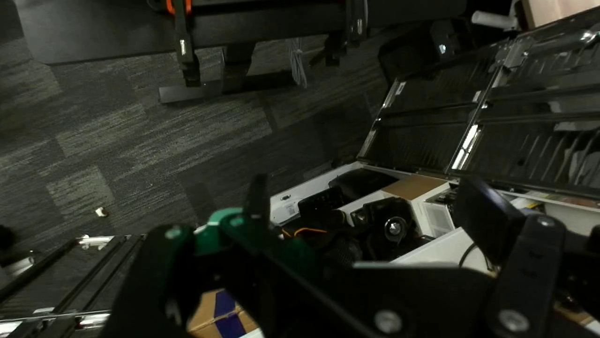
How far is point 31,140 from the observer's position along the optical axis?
59.12 inches

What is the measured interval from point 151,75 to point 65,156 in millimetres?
518

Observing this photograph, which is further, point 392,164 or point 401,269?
point 392,164

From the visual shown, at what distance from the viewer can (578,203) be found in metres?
0.635

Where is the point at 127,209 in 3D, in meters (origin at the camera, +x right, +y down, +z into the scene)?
(-0.802, 0.179, 1.595)

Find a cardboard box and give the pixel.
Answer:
(222, 312)

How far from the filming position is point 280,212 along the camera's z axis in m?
1.420

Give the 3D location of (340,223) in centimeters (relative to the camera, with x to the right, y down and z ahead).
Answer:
(11.3, 15.2, 98.0)

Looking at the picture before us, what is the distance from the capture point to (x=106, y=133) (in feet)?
5.111

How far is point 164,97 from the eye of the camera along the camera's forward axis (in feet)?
5.095

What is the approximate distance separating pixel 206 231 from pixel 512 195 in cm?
81.0

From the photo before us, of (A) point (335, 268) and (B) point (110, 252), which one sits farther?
(B) point (110, 252)

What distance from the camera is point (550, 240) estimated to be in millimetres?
103

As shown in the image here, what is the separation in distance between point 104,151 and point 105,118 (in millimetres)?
152

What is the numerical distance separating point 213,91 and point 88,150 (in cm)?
62.1

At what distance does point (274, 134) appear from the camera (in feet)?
5.552

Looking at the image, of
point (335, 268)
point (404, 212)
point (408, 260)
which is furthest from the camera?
point (404, 212)

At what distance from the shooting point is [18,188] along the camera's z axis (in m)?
1.509
